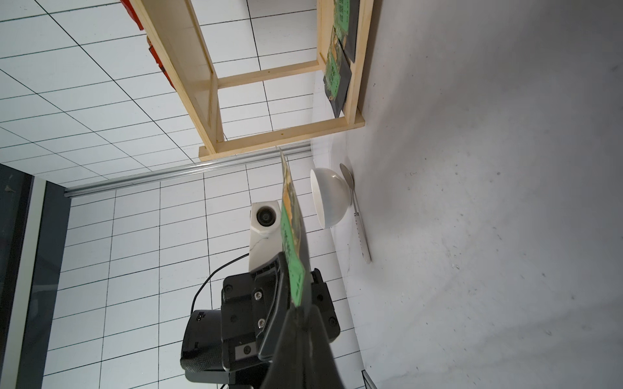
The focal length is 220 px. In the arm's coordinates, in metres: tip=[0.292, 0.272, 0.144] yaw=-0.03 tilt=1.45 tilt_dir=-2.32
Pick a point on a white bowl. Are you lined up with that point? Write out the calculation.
White bowl: pixel (328, 198)
Where the gripper would land if it went straight down: (575, 262)
Offset right in the image ≈ -0.111 m
Offset up in the image ≈ -0.285 m, after correcting for the viewing angle (in raw pixels, the point is above the landing spot)
Image right, in the arm's axes = (cos(yaw), sin(yaw)) = (cos(-0.03), sin(-0.03)) = (1.000, -0.030)
Image up, in the arm's axes = (-sin(yaw), cos(yaw)) = (0.030, 1.000)
Move = offset right * image right + offset up * image up = -0.111 * (1.000, -0.030) + (-0.285) * (0.030, 1.000) = (-0.120, -0.282) m
Target = tip + move = (0.292, 0.272) + (-0.120, -0.282) = (0.172, -0.010) m
Length of the move = sqrt((-0.120)^2 + (-0.282)^2) = 0.306 m
Lined up (within 0.02 m)? 0.306 >= 0.02, so no
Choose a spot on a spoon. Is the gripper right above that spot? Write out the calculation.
Spoon: pixel (358, 222)
Where the gripper would land if it went straight down: (575, 262)
Offset right in the image ≈ -0.063 m
Offset up in the image ≈ -0.298 m, after correcting for the viewing angle (in raw pixels, the point is above the landing spot)
Image right, in the arm's axes = (cos(yaw), sin(yaw)) = (cos(-0.03), sin(-0.03)) = (1.000, -0.030)
Image up, in the arm's axes = (-sin(yaw), cos(yaw)) = (0.030, 1.000)
Move = offset right * image right + offset up * image up = -0.063 * (1.000, -0.030) + (-0.298) * (0.030, 1.000) = (-0.072, -0.296) m
Target = tip + move = (0.292, 0.272) + (-0.072, -0.296) = (0.220, -0.024) m
Length of the move = sqrt((-0.072)^2 + (-0.296)^2) = 0.305 m
Lined up (within 0.02 m)? 0.305 >= 0.02, so no
